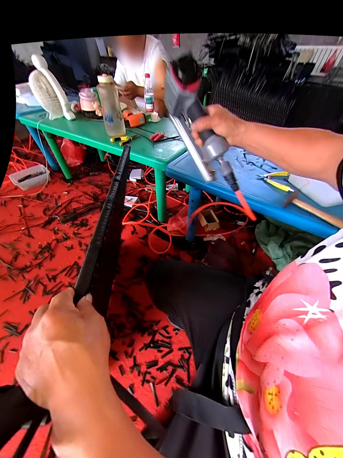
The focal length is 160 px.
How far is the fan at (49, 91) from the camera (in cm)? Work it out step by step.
Opposite edges: (32, 54), (71, 120)
Real size ≈ 47.1 cm
Size in the image = √((71 - 32)² + (120 - 54)²) = 77 px
Distance from the camera = focal length · real size / size in the image = 160 · 47.1 / 77 = 97.9 cm
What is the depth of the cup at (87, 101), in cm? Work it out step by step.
Opposite edges: (88, 87), (88, 112)
Real size ≈ 15.9 cm
Size in the image = 112 - 87 = 25 px
Distance from the camera = focal length · real size / size in the image = 160 · 15.9 / 25 = 101.8 cm
